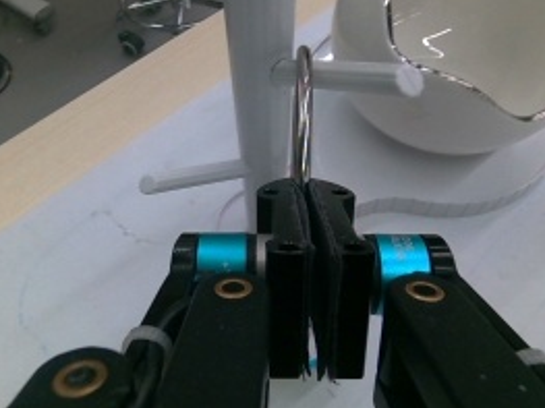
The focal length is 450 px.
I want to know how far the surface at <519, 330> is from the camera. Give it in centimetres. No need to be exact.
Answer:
24
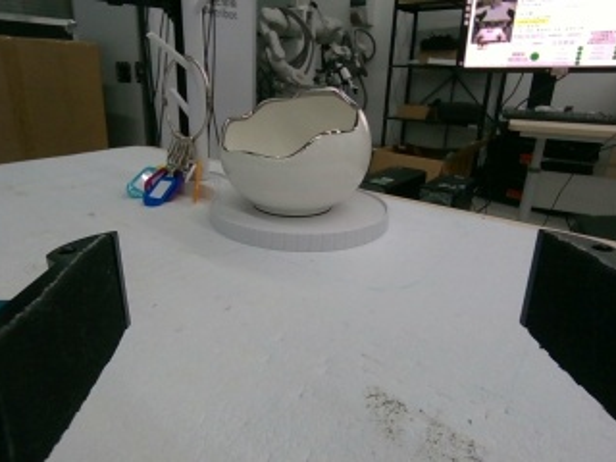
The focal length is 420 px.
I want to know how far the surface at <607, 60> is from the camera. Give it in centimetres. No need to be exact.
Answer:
144
